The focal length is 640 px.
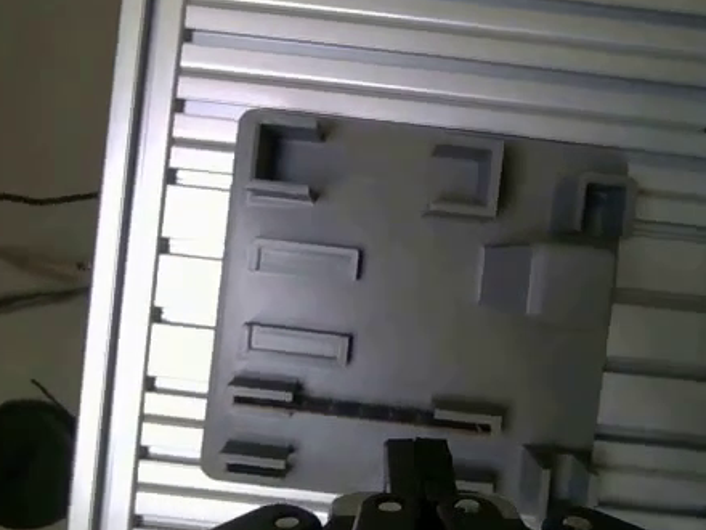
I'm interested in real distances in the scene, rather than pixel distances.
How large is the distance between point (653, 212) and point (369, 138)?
16.6 centimetres

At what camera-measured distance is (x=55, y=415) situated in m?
1.138

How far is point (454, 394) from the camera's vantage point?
13.77 inches

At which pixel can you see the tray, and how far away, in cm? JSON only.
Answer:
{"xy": [411, 294], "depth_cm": 34.9}

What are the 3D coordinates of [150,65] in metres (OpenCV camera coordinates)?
(-0.116, -0.114, 0.364)

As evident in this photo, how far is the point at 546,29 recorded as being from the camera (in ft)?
1.159

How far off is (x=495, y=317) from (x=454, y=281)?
3.0cm

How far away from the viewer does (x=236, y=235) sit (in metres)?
0.349

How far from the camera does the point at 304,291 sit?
1.144ft

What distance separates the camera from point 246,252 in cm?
34.8

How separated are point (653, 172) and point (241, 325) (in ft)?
0.807

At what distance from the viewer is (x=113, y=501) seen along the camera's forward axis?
1.183 ft

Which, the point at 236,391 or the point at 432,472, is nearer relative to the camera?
the point at 432,472

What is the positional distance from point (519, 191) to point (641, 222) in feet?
0.244

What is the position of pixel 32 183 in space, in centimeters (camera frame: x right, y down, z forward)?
(-58.2, -14.7, 115.6)

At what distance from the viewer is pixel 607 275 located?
0.695 ft

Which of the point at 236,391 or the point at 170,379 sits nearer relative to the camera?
the point at 236,391

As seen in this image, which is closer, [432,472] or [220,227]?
[432,472]
